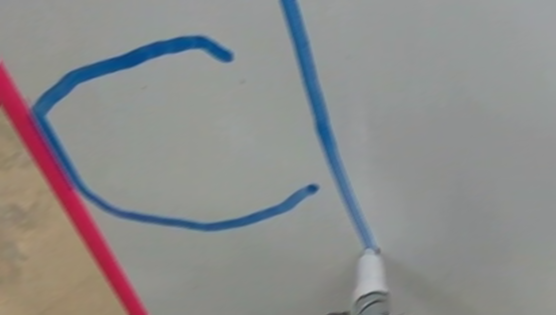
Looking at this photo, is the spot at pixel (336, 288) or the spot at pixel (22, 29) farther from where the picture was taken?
The spot at pixel (336, 288), by depth.
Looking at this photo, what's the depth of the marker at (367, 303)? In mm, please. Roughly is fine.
About 144 mm.
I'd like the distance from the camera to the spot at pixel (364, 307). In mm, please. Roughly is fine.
Roughly 140 mm.
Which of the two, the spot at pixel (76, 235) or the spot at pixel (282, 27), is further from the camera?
It would be the spot at pixel (76, 235).
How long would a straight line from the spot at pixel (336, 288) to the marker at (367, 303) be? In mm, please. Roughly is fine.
Best guess: 41 mm.
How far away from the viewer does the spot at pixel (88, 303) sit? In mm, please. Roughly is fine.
Estimated at 312 mm.
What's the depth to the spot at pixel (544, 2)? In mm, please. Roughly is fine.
I'd estimate 133 mm.
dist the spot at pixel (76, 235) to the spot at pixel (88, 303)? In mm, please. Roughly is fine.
Just about 39 mm.
